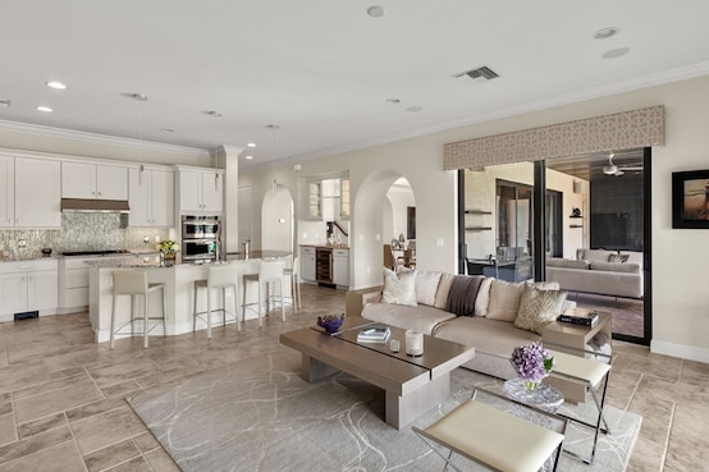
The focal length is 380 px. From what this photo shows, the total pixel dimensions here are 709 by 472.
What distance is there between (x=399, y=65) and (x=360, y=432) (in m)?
3.24

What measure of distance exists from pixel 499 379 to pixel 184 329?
394cm

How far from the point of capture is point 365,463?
227 centimetres

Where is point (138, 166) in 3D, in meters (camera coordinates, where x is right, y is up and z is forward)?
(-3.74, 1.21, 6.71)

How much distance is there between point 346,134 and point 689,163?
467 cm

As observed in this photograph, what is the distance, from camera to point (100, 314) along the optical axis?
4.68 meters

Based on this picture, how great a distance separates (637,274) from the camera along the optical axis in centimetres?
520

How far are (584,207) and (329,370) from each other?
401cm

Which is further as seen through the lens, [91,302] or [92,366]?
[91,302]

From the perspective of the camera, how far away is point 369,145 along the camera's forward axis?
6.93 m

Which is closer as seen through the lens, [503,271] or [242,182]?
[503,271]

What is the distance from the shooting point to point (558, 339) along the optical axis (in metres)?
3.03

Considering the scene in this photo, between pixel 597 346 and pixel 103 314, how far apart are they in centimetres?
540

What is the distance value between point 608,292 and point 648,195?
208 cm

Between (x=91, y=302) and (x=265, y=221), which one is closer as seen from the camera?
(x=91, y=302)

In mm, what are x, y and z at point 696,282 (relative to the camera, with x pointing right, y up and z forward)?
(3476, -467, 3691)

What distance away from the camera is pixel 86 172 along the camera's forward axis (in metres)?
6.41

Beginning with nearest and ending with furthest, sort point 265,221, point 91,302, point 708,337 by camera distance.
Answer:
point 708,337 → point 91,302 → point 265,221

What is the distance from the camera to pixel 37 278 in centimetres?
587

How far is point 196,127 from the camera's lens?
6062 mm

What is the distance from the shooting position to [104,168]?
21.6 feet

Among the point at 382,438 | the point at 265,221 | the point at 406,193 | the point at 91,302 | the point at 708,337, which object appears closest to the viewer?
the point at 382,438

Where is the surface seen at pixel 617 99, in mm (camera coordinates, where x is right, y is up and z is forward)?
(2968, 1545, 4114)
